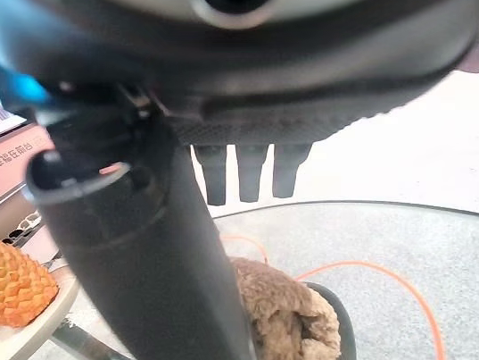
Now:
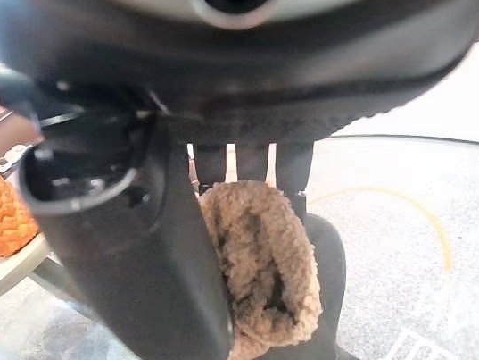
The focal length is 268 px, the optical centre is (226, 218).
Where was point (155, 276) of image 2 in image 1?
on the gripper
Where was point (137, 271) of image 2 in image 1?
on the gripper
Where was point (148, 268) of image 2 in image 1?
on the gripper
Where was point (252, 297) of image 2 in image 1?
moved
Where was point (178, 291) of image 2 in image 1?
on the gripper
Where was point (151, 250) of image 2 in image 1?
on the gripper
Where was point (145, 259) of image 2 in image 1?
on the gripper
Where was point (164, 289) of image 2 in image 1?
on the gripper
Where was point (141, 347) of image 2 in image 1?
on the gripper
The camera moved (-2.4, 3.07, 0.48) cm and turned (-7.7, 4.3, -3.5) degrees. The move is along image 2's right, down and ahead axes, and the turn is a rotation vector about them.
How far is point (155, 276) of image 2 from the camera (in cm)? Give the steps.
Same point in image 1: it moves with the camera, so can't triangulate
Depth ≈ 6.6 cm
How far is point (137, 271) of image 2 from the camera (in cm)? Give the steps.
Same point in image 1: it moves with the camera, so can't triangulate
Depth ≈ 6.4 cm
